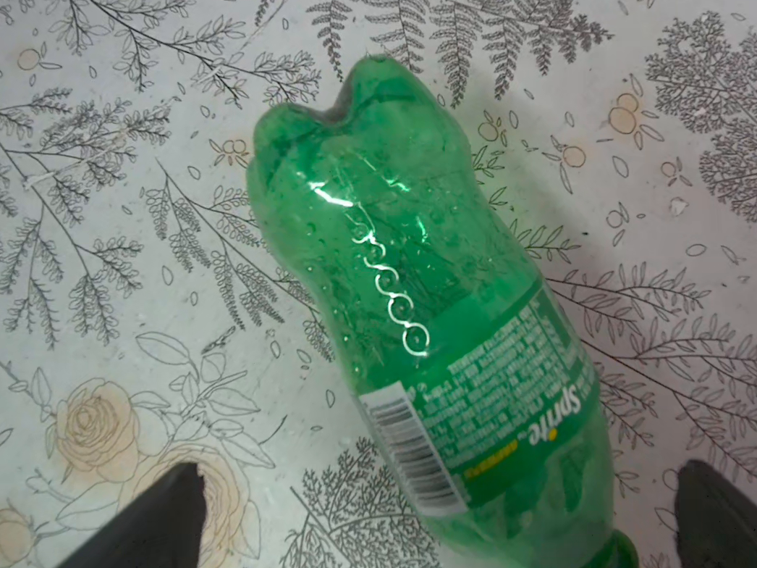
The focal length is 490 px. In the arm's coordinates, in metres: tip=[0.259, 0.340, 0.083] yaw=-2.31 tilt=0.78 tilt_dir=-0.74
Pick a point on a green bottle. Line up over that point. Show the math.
Green bottle: pixel (459, 351)
Going straight down, the gripper lands at: (434, 479)
Offset right in the image ≈ 0.005 m
Offset up in the image ≈ 0.025 m
Image right, in the arm's axes = (cos(yaw), sin(yaw)) = (cos(-2.31), sin(-2.31)) = (-0.674, -0.739)
Image up, in the arm's axes = (-sin(yaw), cos(yaw)) = (0.739, -0.674)
Move = offset right · image right + offset up · image up = 0.005 · (-0.674, -0.739) + 0.025 · (0.739, -0.674) = (0.015, -0.021) m
New position = tip + move = (0.259, 0.340) + (0.015, -0.021) = (0.274, 0.319) m
Length of the move = √(0.015² + (-0.021)²) = 0.026 m
Lined up before the move (within 0.02 m)? 0.026 ≥ 0.02, so no
